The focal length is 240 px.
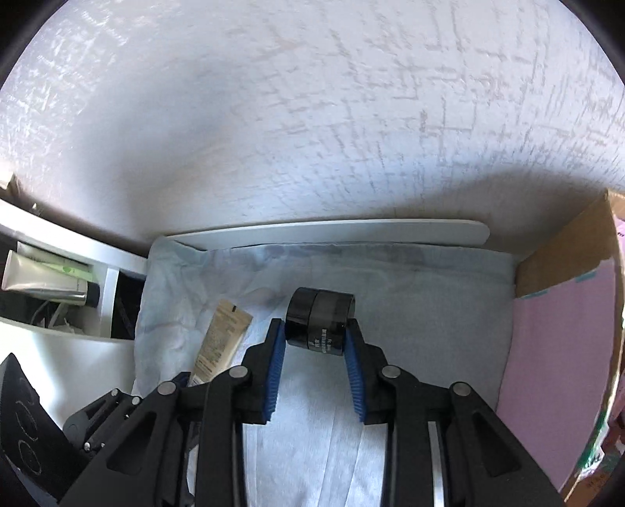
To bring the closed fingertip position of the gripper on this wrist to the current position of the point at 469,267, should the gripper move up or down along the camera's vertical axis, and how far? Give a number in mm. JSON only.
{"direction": "up", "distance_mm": 34}

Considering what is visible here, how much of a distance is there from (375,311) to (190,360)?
0.539 feet

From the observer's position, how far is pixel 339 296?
125 mm

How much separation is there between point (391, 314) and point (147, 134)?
17.2 cm

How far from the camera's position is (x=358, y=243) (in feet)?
0.501

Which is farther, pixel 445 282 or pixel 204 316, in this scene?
pixel 204 316

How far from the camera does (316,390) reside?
0.138 meters

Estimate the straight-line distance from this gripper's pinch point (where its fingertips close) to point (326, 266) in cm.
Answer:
4.6

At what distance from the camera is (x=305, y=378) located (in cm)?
14.3

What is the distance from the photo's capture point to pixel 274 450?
134mm

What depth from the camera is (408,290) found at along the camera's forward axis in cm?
13.2

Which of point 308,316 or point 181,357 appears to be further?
point 181,357

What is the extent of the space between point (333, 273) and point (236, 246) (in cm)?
8.9

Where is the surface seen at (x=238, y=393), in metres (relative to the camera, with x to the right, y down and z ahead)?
(-0.024, 0.042, 0.068)

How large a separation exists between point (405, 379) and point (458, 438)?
2.9 cm

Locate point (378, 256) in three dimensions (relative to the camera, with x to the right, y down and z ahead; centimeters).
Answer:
(4.2, -0.4, 14.5)

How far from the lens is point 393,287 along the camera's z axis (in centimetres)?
13.6

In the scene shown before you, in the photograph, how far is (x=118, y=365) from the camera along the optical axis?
19.3 cm

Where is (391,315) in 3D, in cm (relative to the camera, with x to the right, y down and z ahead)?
(4.7, 3.0, 13.2)

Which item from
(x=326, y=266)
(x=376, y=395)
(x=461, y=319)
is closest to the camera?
(x=376, y=395)

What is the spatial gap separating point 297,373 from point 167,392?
9.8 centimetres

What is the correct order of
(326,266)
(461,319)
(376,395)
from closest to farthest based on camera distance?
(376,395) < (461,319) < (326,266)

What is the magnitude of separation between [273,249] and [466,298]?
0.448 feet

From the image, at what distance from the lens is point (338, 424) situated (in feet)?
0.413

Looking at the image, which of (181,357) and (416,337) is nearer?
(416,337)

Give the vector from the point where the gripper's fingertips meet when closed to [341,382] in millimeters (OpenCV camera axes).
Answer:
(18, 36, 5)

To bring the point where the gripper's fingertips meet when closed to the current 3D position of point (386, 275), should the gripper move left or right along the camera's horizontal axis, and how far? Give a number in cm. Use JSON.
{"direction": "right", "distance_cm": 4.5}
